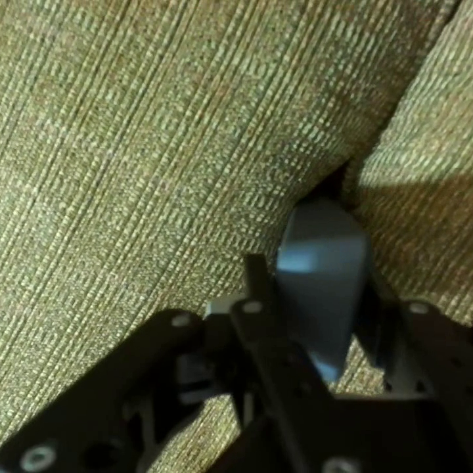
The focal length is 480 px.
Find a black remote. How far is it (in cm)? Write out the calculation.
Location: (324, 255)
Opposite edges: (275, 277), (360, 300)
Size in pixels = √((360 − 275)² + (300 − 277)²) = 88 px
True size ≈ 2.6 cm
Distance = focal length × true size ÷ size in pixels = 480 × 2.6 ÷ 88 = 14.2 cm
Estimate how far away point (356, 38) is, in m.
0.19
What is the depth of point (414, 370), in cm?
10.5
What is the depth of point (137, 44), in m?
0.19
